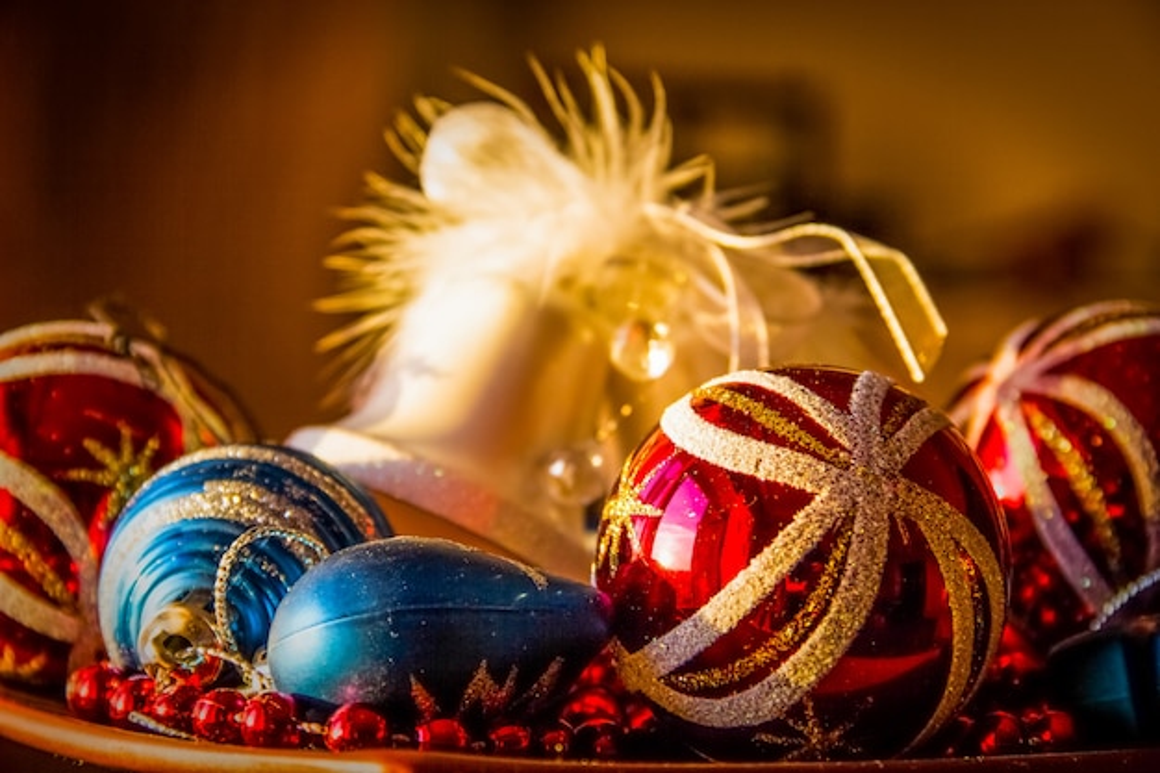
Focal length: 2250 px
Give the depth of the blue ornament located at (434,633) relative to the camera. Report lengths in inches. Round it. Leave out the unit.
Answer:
14
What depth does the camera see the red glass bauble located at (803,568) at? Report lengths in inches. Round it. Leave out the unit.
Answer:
14
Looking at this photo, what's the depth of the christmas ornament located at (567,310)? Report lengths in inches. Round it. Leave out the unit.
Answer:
20
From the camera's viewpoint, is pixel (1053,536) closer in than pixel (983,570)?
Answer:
nope
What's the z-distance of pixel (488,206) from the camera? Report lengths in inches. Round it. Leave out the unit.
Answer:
21
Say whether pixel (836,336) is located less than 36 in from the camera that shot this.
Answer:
yep
